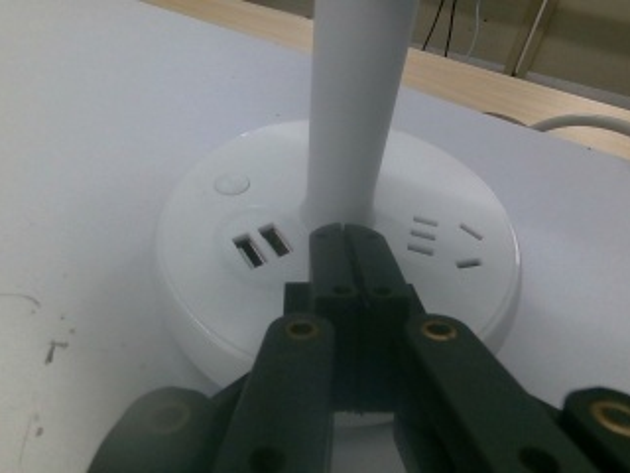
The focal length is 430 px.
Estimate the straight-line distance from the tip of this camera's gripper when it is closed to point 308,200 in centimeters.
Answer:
2.6

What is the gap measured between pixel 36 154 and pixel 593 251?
9.83 inches

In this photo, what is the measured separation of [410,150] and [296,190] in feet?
0.16

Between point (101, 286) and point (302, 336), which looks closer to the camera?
point (302, 336)

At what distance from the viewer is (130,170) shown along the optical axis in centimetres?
19.3

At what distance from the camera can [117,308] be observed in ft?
0.47

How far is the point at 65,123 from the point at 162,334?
144 mm

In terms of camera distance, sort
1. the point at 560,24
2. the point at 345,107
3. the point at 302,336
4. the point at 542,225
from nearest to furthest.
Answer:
the point at 302,336 < the point at 345,107 < the point at 542,225 < the point at 560,24

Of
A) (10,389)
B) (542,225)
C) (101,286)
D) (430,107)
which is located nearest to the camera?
(10,389)

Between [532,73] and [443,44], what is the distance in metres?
0.27

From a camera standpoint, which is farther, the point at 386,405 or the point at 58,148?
the point at 58,148

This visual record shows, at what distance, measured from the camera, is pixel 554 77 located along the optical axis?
48.70 inches

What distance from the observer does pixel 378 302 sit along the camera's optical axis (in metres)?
0.08

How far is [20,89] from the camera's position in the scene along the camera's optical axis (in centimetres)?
23.8

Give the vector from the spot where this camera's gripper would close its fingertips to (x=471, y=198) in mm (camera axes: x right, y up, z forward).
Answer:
(47, 20, 35)

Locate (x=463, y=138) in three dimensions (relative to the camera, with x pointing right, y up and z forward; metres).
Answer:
(0.077, 0.051, 0.224)

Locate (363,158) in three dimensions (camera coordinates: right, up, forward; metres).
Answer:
(0.013, 0.020, 0.113)

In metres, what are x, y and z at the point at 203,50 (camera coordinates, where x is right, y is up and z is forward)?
(-0.074, 0.124, 0.282)

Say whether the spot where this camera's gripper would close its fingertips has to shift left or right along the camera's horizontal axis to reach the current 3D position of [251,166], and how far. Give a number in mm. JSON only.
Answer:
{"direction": "left", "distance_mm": 29}

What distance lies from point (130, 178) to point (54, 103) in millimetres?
87

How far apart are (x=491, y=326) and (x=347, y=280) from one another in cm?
5.2

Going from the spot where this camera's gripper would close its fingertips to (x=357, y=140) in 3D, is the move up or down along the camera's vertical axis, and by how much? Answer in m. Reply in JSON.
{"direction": "up", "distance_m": 0.030}

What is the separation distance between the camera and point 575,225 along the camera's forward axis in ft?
0.61

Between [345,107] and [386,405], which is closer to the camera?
[386,405]

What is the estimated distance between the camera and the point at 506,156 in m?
0.22

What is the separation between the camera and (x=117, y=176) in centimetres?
19.0

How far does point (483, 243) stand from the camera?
0.13 metres
